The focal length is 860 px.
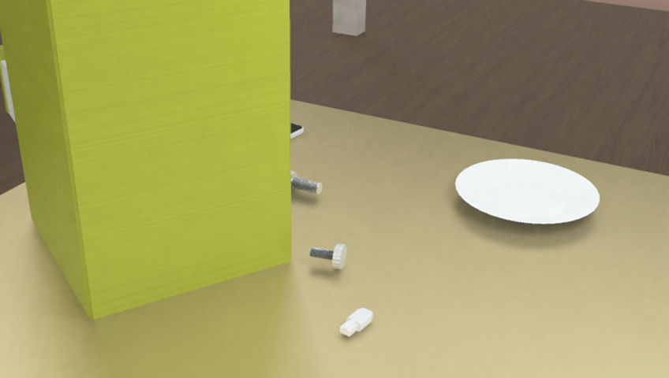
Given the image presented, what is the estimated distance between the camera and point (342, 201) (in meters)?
1.14

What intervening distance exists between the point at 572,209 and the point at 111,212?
23.05 inches

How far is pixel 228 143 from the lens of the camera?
895mm

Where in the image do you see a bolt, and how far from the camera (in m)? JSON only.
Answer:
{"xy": [331, 255], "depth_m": 0.986}

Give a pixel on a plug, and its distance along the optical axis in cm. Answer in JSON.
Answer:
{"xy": [356, 321], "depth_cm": 88.0}

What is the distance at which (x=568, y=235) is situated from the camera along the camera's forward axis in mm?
1070

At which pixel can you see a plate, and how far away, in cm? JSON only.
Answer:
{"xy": [527, 190], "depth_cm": 116.7}

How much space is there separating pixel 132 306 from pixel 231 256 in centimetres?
12.0

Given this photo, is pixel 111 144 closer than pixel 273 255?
Yes

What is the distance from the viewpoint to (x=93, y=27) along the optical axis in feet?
2.53

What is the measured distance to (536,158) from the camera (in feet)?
4.17

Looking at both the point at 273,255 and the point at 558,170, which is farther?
the point at 558,170

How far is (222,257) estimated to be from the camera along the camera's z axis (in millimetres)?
951

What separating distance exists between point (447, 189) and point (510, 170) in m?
0.10

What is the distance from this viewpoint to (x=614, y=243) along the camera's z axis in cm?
105.2

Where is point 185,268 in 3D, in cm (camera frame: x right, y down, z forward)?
(-16.1, 8.6, 93.1)

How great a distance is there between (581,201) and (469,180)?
0.15 m

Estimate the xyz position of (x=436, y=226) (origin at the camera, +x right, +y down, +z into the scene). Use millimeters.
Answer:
(129, 47, 1084)

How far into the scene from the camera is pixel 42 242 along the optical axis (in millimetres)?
1032

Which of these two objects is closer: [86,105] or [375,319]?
[86,105]
